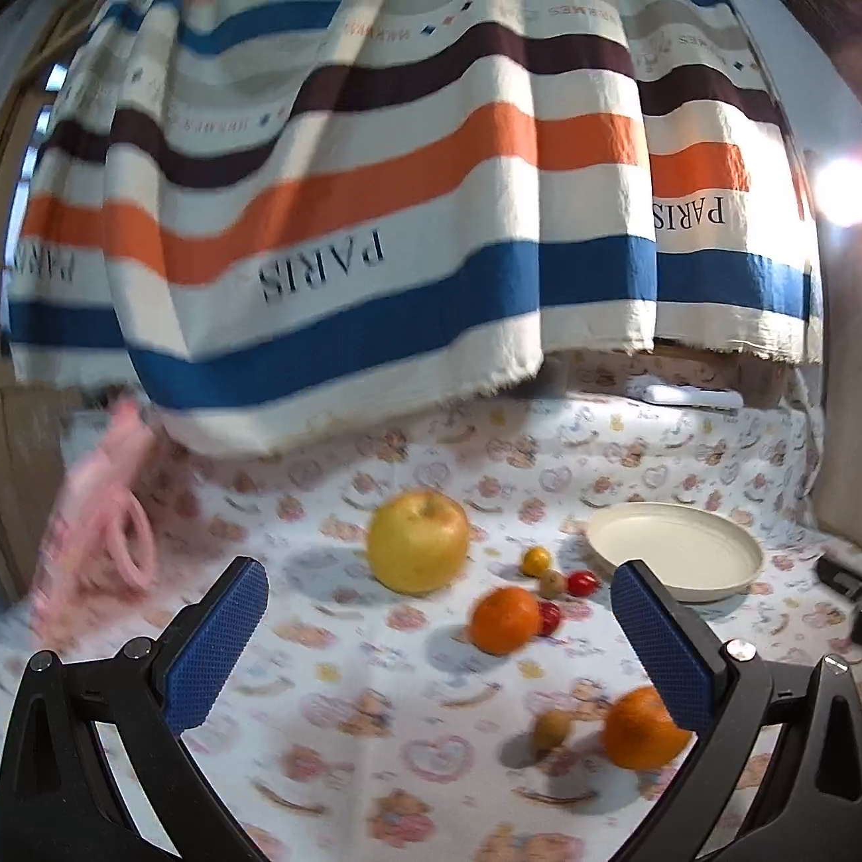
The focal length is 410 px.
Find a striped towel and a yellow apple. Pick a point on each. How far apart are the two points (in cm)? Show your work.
Striped towel: pixel (300, 219), depth ≈ 32.0 cm
Yellow apple: pixel (418, 534), depth ≈ 30.4 cm
Gap in the image plane ≈ 29.7 cm
Depth gap = 32.0 - 30.4 = 1.6 cm
Total distance = sqrt(gap in the image plane^2 + depth gap^2) = sqrt(29.7^2 + 1.6^2) = 29.7 cm
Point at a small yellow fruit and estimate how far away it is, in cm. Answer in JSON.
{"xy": [550, 735], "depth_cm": 15.9}
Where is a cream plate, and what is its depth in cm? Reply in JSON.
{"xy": [705, 557], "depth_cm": 34.1}
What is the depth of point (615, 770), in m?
0.143
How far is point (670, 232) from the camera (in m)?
0.403
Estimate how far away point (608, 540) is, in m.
0.384
